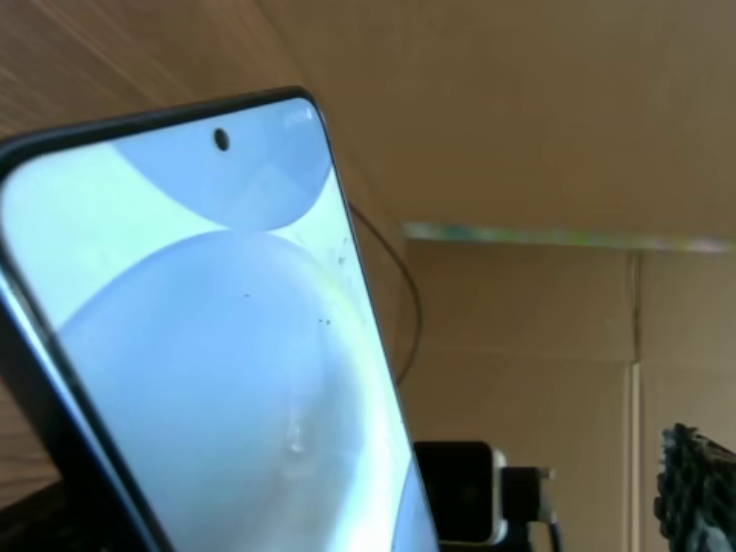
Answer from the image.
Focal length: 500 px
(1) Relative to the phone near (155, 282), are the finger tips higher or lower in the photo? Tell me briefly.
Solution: In the photo, the finger tips appear lower than the phone near (155, 282).
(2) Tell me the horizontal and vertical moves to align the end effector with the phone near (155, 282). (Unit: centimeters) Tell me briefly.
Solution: 3cm to the left and 4cm up.
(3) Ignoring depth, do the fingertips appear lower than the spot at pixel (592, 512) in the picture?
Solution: No.
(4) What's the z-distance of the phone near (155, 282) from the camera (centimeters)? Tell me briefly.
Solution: Maybe 6cm.
